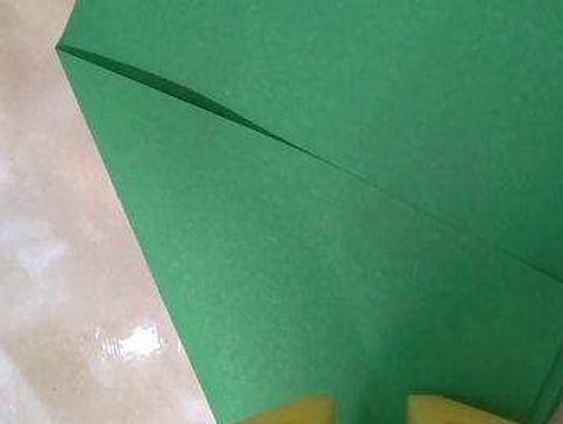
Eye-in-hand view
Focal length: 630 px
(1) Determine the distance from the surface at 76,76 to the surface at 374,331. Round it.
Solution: ~3 inches
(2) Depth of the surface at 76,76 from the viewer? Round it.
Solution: ~5 inches
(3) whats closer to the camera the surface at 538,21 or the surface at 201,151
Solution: the surface at 538,21
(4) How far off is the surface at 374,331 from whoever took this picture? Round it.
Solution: ~4 inches
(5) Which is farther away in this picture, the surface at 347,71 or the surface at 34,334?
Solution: the surface at 34,334
